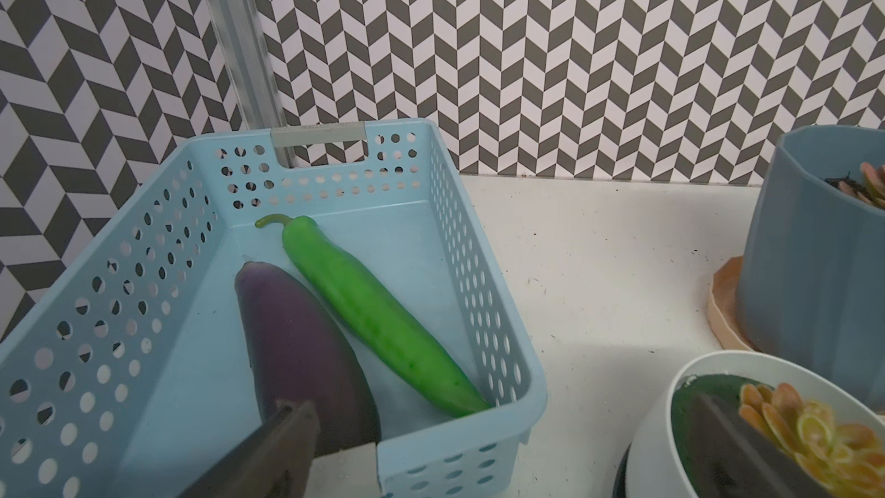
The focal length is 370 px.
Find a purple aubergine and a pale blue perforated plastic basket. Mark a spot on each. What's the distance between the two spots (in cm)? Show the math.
Purple aubergine: pixel (302, 356), depth ≈ 21.3 cm
Pale blue perforated plastic basket: pixel (107, 403), depth ≈ 20.5 cm
Gap in the image plane ≈ 10.5 cm
Depth gap = 21.3 − 20.5 = 0.8 cm
Straight-line distance = √(gap in the image plane² + depth gap²) = √(10.5² + 0.8²) = 10.5 cm
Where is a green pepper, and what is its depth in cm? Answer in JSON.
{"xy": [358, 295], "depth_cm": 26.3}
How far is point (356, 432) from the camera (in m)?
0.185
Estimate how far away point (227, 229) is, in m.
0.360
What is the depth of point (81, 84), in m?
0.276
